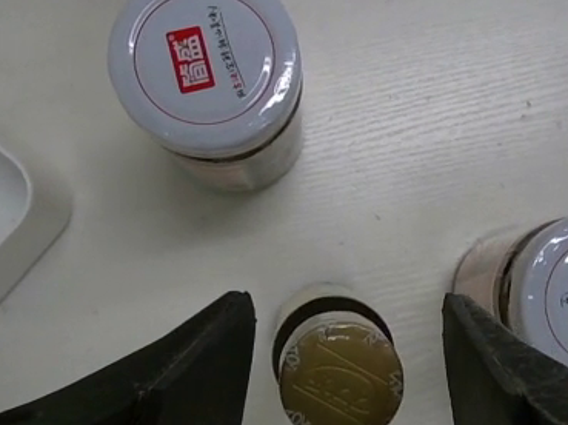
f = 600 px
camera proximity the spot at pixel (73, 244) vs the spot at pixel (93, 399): the spot at pixel (93, 399)
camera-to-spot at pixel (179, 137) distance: 7.7 in
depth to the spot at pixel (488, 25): 11.5 in
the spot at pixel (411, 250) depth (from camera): 11.0 in
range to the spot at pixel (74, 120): 11.6 in
